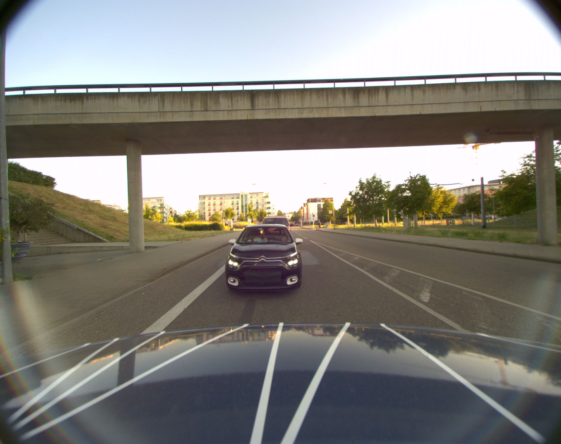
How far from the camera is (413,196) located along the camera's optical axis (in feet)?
63.2

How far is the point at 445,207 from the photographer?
156 ft

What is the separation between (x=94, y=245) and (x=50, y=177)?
14.2 m

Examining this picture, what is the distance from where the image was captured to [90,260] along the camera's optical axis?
878 centimetres

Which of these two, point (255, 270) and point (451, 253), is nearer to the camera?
point (255, 270)

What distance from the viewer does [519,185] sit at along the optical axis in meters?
21.7

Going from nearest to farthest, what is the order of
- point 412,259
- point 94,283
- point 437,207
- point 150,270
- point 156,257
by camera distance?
point 94,283
point 150,270
point 412,259
point 156,257
point 437,207

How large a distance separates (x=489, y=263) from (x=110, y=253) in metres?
17.5

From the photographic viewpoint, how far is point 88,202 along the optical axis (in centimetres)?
2206

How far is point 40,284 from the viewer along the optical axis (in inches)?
210

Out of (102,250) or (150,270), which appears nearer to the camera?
(150,270)

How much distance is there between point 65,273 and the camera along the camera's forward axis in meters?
6.39

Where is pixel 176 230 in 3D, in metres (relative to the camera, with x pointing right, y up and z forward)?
(-15.79, -0.93, 29.61)

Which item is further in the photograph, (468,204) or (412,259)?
(468,204)

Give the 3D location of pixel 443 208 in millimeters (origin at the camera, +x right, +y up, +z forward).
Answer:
(37207, 3535, 45184)

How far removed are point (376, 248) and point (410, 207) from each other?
12300 mm

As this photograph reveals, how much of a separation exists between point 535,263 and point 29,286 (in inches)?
627

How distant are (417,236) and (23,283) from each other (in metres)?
21.5

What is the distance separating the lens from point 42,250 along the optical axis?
442 inches

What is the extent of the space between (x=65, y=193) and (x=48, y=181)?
61.3 inches

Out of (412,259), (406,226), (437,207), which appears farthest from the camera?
(437,207)

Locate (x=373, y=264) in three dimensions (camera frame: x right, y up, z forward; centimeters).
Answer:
(341, -150, 734)

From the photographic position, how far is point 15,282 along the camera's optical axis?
5200 mm
